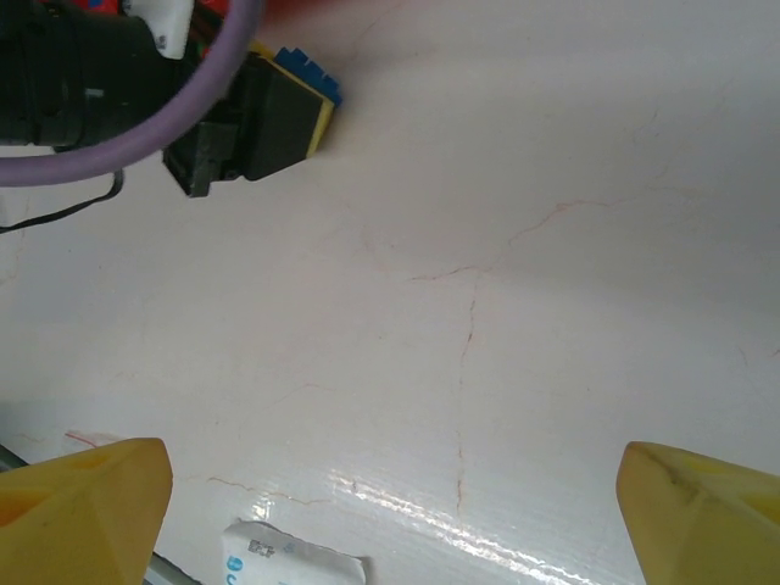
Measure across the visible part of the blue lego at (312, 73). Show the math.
Real span ≈ 4.0 cm
Endpoints: (280, 51), (339, 92)
Apparent span = √((339 − 280)² + (92 − 51)²) = 72 px
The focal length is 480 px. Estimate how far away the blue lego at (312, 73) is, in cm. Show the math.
Depth = focal length × real span / apparent span = 480 × 4.0 / 72 = 26.7 cm
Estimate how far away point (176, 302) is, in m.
0.346
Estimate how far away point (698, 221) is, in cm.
20.1
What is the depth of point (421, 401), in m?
0.249
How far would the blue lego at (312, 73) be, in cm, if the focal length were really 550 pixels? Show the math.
Depth = focal length × real span / apparent span = 550 × 4.0 / 72 = 30.6 cm
